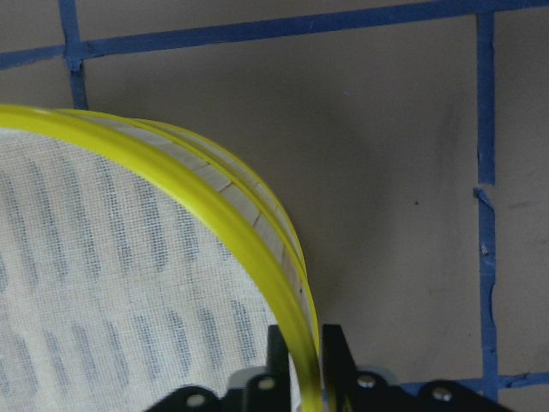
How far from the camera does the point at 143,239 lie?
0.230m

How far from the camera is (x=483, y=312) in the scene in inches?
10.07

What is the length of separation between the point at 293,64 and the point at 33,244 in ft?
0.608

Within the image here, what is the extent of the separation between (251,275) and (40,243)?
162 mm

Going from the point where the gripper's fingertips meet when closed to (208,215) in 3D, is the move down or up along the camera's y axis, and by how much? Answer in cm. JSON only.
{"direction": "up", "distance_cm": 5.4}

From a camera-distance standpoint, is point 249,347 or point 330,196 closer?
point 249,347

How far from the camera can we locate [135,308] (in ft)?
0.778

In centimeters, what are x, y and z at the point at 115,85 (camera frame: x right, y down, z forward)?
(-9.7, -7.3, 24.1)

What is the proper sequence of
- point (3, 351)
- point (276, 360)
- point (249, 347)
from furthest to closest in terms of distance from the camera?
1. point (3, 351)
2. point (249, 347)
3. point (276, 360)

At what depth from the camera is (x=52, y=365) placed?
244mm

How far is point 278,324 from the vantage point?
0.135 metres

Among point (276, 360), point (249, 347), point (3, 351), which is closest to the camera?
point (276, 360)

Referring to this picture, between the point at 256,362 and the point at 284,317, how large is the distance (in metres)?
0.095

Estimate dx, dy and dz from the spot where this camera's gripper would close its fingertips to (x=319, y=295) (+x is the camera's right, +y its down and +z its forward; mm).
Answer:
(16, 0, 98)

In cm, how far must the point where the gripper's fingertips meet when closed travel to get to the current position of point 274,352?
3.2

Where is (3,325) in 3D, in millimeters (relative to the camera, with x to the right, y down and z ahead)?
(-166, 73, 241)

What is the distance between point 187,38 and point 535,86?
8.09 inches

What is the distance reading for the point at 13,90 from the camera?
0.243 metres

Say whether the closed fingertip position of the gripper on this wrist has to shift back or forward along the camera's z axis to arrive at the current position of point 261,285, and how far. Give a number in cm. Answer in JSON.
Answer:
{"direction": "back", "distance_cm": 2.5}

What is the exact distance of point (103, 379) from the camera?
0.244m

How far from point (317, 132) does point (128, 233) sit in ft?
0.413

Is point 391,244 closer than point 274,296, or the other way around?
point 274,296

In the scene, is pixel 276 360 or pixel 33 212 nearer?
pixel 276 360

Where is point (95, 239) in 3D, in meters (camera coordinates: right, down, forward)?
(-0.105, 0.020, 0.232)

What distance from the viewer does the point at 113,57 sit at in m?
0.238

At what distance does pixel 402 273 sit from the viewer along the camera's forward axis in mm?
253

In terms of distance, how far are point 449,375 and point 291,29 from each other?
241 mm
